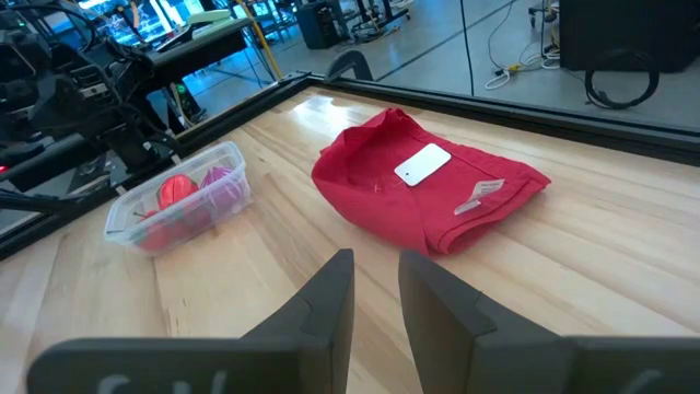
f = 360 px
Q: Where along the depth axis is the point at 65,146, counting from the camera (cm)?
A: 87.9 centimetres
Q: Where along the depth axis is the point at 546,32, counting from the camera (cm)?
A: 263.8 centimetres
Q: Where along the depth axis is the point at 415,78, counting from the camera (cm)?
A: 303.4 centimetres
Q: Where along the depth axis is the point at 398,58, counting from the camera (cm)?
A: 361.0 centimetres
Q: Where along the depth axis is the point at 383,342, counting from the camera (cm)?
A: 23.5 centimetres
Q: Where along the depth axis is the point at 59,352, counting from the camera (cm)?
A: 3.4 centimetres
